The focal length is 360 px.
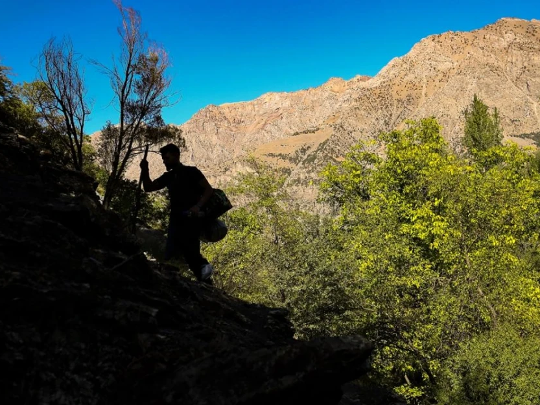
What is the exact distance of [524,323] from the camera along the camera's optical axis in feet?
49.6

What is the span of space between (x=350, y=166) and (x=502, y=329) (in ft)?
41.5

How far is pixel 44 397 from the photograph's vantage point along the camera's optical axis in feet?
9.19

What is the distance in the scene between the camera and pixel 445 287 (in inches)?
607

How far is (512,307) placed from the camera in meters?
15.8

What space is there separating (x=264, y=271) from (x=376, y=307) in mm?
7436

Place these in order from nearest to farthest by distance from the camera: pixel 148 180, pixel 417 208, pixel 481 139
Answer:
pixel 148 180
pixel 417 208
pixel 481 139

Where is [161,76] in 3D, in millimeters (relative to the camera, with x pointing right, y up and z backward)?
(-5781, 6688, -19394)

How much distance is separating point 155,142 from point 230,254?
28.3 feet

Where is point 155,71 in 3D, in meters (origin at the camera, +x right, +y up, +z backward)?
(-5.96, 6.85, -19.09)

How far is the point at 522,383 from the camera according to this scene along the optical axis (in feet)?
35.2

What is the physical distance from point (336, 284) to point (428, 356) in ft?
14.0

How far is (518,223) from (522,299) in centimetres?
429

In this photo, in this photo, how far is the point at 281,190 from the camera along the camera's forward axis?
3227 centimetres

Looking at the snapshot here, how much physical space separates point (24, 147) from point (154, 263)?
449 cm

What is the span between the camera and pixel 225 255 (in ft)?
74.0

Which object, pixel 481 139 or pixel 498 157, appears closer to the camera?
pixel 498 157

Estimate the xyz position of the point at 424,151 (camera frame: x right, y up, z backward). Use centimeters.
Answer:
(901, 294, -2078)

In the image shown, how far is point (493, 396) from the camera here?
1113 cm

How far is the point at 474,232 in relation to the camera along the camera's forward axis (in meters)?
18.9

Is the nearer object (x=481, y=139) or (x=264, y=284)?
(x=264, y=284)

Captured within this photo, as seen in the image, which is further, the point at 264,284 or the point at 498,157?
the point at 498,157

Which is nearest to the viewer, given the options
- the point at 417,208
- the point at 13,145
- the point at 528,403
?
the point at 13,145
